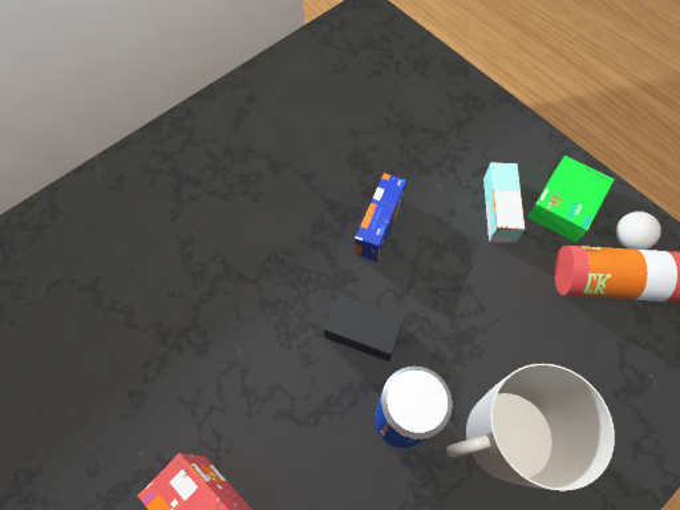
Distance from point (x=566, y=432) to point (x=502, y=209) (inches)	9.2
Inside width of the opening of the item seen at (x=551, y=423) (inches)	3.5
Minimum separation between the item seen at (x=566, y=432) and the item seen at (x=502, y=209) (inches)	6.5
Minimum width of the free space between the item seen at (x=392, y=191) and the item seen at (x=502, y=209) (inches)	3.8
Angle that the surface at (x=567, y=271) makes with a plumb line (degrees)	1
